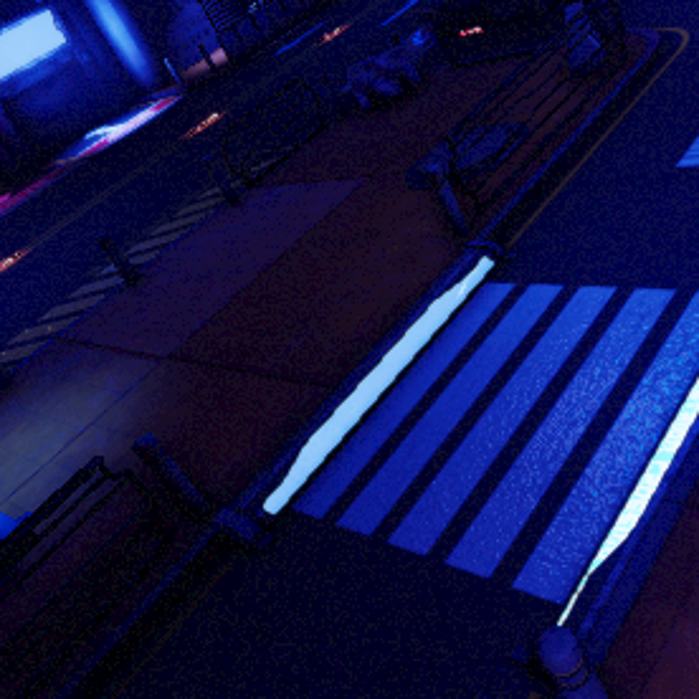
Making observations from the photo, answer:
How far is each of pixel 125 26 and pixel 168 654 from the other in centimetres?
3109

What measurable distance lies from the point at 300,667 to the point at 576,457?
2887 millimetres

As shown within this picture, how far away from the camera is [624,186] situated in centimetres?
1039

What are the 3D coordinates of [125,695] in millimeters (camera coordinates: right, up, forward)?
(-1900, -2995, 7378)

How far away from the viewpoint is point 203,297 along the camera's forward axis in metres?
13.5

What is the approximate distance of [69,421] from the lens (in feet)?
39.3

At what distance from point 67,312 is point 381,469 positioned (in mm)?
10511

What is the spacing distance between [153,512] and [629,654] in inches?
193

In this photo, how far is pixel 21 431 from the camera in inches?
491

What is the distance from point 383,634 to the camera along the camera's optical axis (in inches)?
256

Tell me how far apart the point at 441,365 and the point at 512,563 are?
3.08 m

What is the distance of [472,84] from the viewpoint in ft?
52.9

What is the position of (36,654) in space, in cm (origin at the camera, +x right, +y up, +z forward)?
(-290, -287, 810)

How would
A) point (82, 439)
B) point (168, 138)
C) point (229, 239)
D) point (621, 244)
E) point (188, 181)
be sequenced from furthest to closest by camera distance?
point (168, 138) > point (188, 181) > point (229, 239) > point (82, 439) > point (621, 244)

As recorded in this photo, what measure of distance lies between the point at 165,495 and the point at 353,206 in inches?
250

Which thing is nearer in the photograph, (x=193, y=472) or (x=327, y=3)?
(x=193, y=472)

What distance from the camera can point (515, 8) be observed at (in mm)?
17523

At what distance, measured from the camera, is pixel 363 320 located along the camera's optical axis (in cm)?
1036

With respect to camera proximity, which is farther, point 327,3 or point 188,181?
point 327,3

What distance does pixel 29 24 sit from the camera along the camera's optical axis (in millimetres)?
32635

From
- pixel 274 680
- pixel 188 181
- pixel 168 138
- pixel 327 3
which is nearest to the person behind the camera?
pixel 274 680

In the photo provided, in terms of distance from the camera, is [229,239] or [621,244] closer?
[621,244]

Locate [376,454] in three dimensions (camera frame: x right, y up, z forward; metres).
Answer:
(0.31, -1.07, 8.37)
